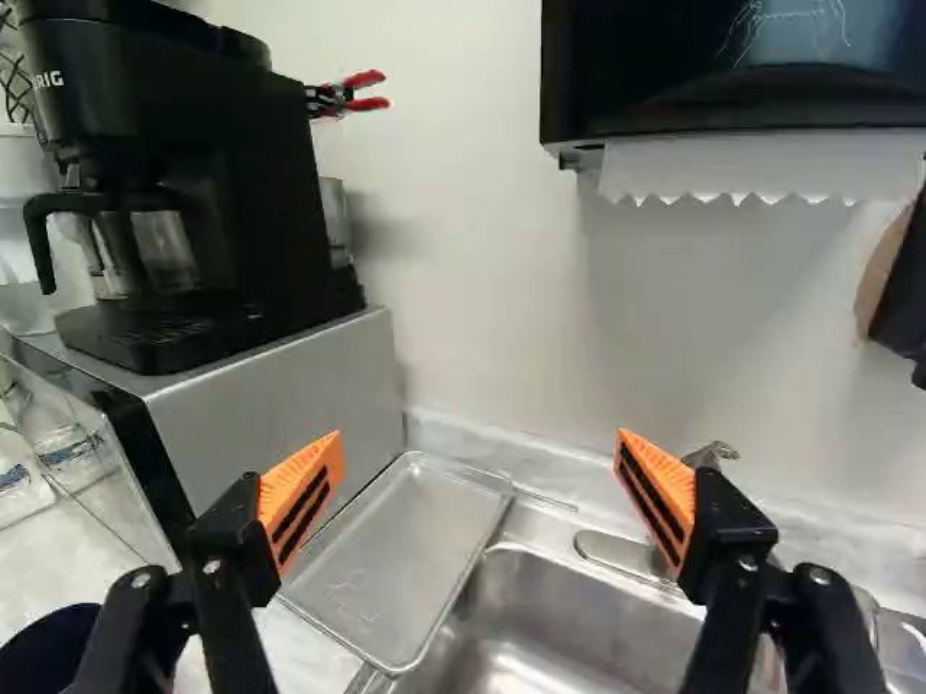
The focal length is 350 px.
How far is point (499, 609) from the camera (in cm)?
55.0
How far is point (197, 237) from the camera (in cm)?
39.7
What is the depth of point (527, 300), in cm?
54.5
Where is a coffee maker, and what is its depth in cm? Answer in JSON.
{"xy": [175, 188], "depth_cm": 37.4}
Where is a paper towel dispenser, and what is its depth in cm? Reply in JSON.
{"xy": [738, 87], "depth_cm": 20.6}
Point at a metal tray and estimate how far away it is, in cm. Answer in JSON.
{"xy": [397, 555], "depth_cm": 51.3}
